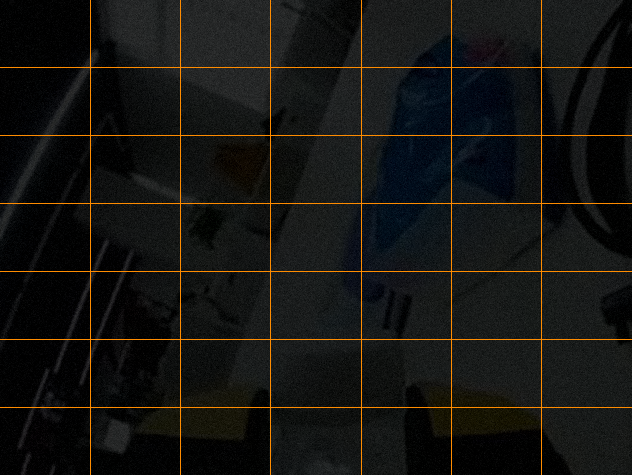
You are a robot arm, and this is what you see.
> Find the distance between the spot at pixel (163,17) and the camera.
3.79 m
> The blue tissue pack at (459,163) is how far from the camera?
0.21 m
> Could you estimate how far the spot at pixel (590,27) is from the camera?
0.22 m
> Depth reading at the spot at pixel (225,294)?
2.90 m
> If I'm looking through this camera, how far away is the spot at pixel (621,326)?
0.14 m
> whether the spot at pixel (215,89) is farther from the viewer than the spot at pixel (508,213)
yes
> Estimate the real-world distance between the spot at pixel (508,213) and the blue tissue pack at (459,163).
0.03 m
